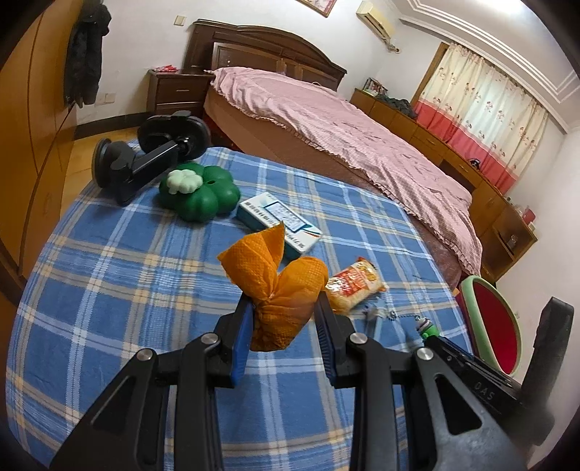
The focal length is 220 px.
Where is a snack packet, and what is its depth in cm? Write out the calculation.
Location: (357, 282)
Endpoints: (342, 270), (361, 301)
Span in pixels = √((361 - 342)² + (301 - 270)²) = 36 px
True span ≈ 3.6 cm
Distance = focal length × true span / span in pixels = 220 × 3.6 / 36 = 22.0 cm
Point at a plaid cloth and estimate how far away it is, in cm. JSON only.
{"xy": [119, 282], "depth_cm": 14.6}
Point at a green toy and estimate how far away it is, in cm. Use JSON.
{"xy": [216, 196], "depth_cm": 22.8}
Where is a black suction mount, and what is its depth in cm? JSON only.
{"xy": [178, 138], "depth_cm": 24.4}
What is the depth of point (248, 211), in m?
0.235
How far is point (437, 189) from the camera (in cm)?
99.8
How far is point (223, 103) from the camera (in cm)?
121.0
